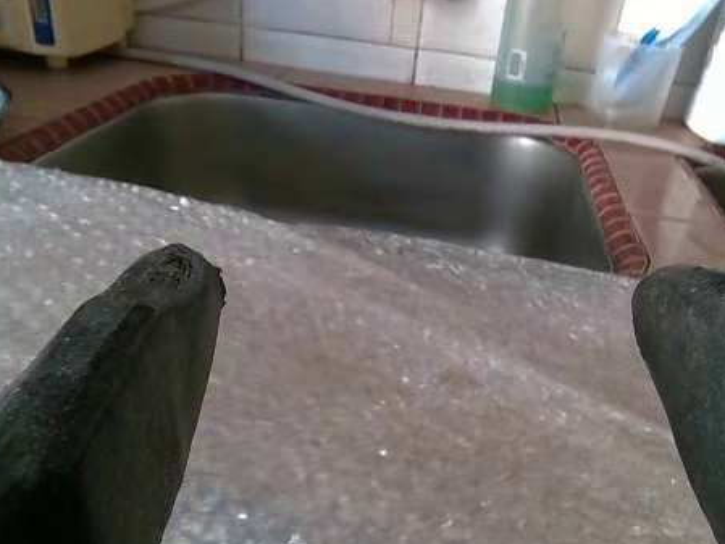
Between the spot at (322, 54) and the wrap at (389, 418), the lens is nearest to the wrap at (389, 418).
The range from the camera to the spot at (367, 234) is 31 cm.
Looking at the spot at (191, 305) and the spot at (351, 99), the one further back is the spot at (351, 99).
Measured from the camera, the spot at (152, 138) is 60 cm away.
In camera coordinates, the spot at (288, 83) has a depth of 64 cm.
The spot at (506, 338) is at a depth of 25 cm.
